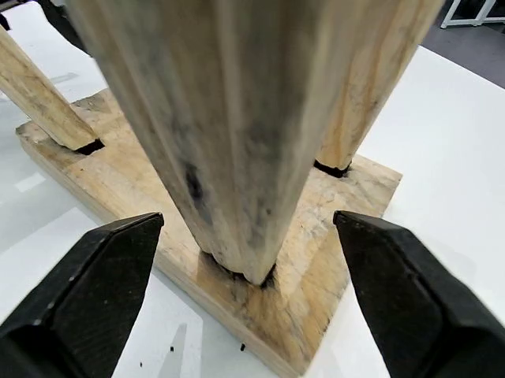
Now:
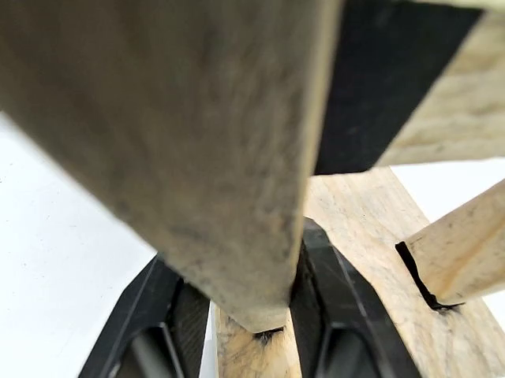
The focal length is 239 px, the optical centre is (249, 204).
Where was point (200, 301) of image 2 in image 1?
on the gripper
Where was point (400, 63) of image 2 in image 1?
out of view
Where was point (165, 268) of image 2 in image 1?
on the gripper
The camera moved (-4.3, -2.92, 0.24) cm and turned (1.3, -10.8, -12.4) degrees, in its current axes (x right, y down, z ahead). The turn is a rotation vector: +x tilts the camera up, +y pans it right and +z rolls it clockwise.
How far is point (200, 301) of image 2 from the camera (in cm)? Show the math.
Match in image 1: it moves with the camera, so can't triangulate
Depth by eye: about 6.9 cm
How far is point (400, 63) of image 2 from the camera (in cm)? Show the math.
Match in image 1: out of view, so can't triangulate
Depth by eye: about 3.3 cm
